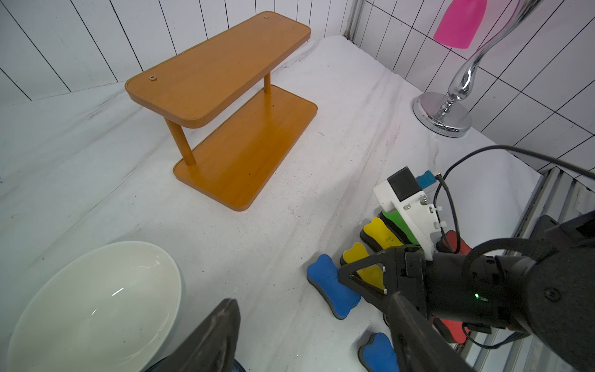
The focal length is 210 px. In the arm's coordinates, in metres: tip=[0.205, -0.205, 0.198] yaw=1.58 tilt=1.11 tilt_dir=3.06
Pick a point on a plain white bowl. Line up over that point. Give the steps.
Plain white bowl: at (96, 306)
Going straight down, the gripper lands at: (279, 332)
Offset right in the picture ≈ -0.202 m
Offset up in the picture ≈ 0.021 m
Picture right, in the arm's axes = (cos(yaw), sin(yaw)) = (cos(1.58), sin(1.58)) = (-0.009, 1.000)
Picture up, in the arm's axes = (-sin(yaw), cos(yaw)) = (-1.000, -0.009)
Move = offset right × picture right + offset up × picture up = -0.202 × (-0.009, 1.000) + 0.021 × (-1.000, -0.009) = (-0.019, -0.202) m
Goal = tip + move = (0.205, -0.205) + (-0.019, -0.202) = (0.186, -0.407) m
Length of the move = √((-0.019)² + (-0.202)²) = 0.203 m
Already lined up (within 0.02 m)? 0.203 ≥ 0.02, so no
